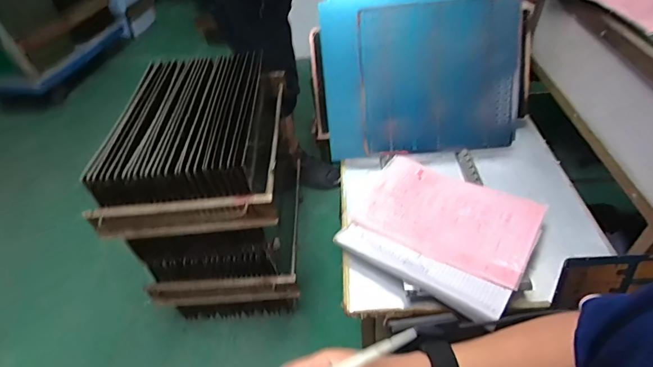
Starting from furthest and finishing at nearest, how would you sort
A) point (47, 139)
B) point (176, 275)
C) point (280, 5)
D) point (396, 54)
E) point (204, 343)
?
point (47, 139)
point (280, 5)
point (204, 343)
point (176, 275)
point (396, 54)

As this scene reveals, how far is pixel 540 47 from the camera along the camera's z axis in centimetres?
92.0

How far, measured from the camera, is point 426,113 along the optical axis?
88.2 cm

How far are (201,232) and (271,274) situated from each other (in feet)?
0.773

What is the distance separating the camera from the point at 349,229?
2.387ft

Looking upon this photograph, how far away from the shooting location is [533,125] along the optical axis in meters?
0.950

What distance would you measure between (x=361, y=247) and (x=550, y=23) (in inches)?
25.50

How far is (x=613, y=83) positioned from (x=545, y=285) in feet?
1.267

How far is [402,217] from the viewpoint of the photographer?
743mm

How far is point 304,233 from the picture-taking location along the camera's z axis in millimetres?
1433

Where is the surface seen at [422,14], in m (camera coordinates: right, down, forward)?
(0.182, -0.320, 0.748)

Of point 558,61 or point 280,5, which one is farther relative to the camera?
point 280,5

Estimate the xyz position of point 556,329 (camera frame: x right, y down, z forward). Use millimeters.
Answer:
(214, 136, 368)

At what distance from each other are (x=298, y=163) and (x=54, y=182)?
4.010 ft

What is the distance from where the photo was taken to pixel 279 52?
55.74 inches

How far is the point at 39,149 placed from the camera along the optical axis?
1912mm

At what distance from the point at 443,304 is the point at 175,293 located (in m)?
0.771

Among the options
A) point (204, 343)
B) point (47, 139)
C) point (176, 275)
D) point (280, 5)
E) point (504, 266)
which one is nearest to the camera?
point (504, 266)

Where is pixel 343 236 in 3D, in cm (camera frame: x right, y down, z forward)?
(3.0, 9.7, 71.7)

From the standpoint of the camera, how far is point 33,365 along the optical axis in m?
1.135

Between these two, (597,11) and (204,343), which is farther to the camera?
(204,343)

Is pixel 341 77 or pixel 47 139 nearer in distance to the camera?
pixel 341 77

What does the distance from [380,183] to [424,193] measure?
89 mm
